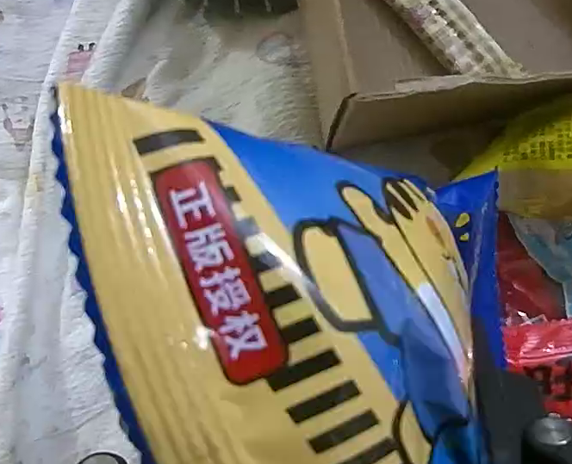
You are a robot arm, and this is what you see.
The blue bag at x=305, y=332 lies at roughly 5.8 centimeters from the camera.
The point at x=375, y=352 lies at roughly 6.3 centimeters from the camera.
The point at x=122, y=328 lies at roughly 5.1 centimeters from the camera.
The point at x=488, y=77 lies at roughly 14.3 centimeters from the camera.
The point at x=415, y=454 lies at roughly 6.4 centimeters from the camera.
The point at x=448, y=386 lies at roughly 7.2 centimeters from the camera.
